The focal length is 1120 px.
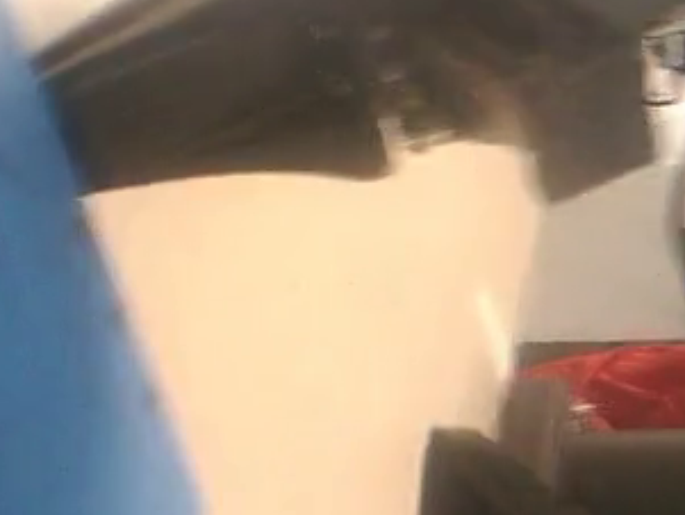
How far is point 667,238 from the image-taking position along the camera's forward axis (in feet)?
4.682

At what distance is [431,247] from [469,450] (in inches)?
14.83

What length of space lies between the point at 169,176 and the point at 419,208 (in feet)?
0.889

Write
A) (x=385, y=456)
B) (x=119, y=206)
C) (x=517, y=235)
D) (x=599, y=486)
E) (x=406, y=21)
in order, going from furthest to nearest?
(x=517, y=235)
(x=599, y=486)
(x=385, y=456)
(x=119, y=206)
(x=406, y=21)

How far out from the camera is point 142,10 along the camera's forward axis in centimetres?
21.0

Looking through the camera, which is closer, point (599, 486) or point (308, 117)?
point (308, 117)

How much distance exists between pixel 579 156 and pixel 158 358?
0.119 m

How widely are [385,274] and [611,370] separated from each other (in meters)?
1.199

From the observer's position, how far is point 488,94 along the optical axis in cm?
19.8

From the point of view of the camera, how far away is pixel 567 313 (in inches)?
59.83

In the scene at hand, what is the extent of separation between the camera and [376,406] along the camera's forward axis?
40.4cm

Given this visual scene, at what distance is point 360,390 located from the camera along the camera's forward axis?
393mm

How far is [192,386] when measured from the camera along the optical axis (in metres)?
0.284

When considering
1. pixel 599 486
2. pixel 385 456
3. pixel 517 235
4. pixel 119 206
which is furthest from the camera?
pixel 517 235

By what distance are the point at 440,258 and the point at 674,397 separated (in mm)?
1067

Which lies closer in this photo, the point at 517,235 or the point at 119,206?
the point at 119,206

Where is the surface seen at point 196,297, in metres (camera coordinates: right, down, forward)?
(-0.038, 0.011, 0.293)

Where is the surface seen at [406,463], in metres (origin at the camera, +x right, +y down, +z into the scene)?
(0.023, 0.077, 0.423)

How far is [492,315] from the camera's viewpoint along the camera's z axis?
56.8 centimetres

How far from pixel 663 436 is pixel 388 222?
7.14 inches

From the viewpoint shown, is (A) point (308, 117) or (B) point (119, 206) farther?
(B) point (119, 206)

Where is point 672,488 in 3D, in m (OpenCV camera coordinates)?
(0.140, 0.099, 0.502)

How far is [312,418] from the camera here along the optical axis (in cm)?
35.1
